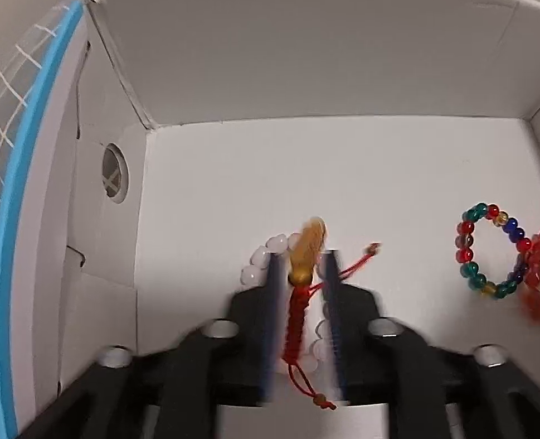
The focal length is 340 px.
In this image, which is closer: the surface at x=500, y=372 or the surface at x=178, y=119? Reply in plain English.
Answer: The surface at x=500, y=372, I think.
Tell me the distance between the surface at x=109, y=227 and the surface at x=178, y=119. Reply in plain English.
Answer: It's about 9.5 centimetres.
how far away is the surface at x=21, y=164 from the camera in this shot
Reply in plain English.
Answer: 9.4 centimetres or so.
